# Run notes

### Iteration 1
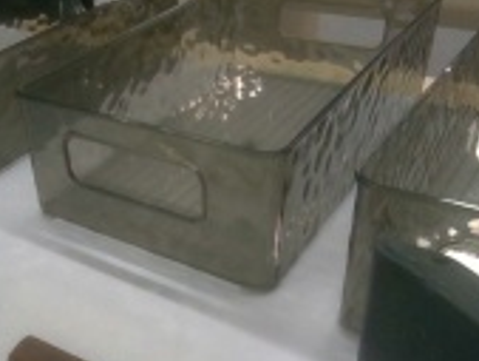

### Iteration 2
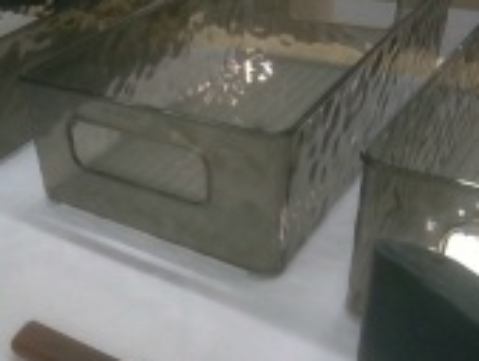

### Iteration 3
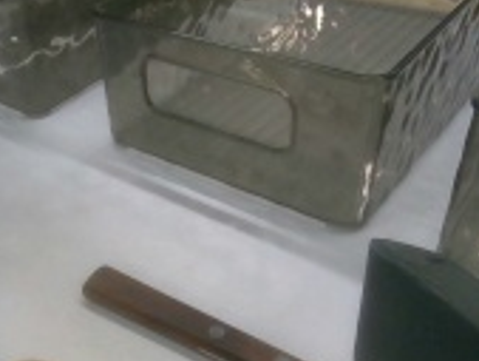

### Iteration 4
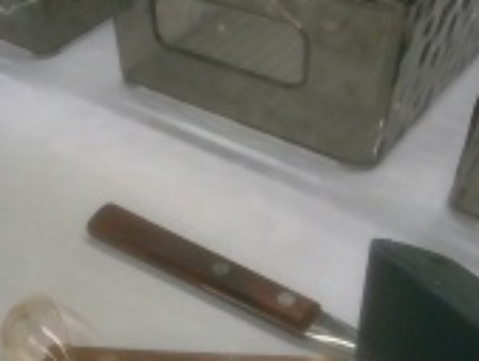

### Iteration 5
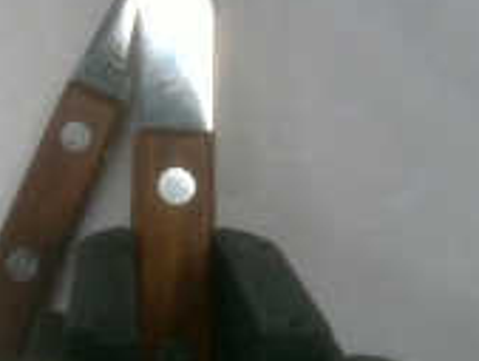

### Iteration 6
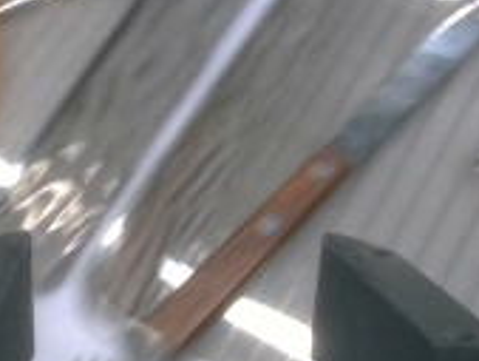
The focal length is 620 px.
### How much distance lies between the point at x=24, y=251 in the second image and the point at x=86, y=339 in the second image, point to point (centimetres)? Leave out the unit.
7.6

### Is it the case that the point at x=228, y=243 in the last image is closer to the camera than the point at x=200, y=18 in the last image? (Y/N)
Y.

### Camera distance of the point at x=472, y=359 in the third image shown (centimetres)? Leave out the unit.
7.9

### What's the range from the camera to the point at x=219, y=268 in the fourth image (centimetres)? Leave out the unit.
22.9

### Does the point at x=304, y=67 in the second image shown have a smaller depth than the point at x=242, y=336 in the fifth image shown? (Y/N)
N.

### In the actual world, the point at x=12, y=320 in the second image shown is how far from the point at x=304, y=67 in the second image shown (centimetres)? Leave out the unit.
32.1

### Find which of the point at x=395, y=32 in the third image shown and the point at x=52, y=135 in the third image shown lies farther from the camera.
point at x=395, y=32 in the third image shown

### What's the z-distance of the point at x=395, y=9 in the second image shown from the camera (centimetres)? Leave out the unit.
47.6

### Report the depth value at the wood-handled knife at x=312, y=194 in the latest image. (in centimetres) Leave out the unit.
23.4

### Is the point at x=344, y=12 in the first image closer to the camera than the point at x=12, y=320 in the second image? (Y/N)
N.

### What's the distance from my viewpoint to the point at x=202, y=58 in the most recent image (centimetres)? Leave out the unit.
25.9

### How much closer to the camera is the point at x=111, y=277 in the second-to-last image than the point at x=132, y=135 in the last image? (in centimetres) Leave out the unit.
16.5

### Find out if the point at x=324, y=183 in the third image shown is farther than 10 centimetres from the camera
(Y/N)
Y.

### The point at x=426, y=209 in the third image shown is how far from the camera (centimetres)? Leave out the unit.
30.7

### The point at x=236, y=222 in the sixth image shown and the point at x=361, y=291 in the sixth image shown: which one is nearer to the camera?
point at x=361, y=291 in the sixth image shown

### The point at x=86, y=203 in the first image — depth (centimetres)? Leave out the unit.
32.7

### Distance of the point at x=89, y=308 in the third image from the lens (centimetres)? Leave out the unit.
24.9

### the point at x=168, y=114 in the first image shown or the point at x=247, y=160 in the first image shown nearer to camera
point at x=247, y=160 in the first image shown

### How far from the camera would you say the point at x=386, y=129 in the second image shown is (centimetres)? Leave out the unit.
25.6

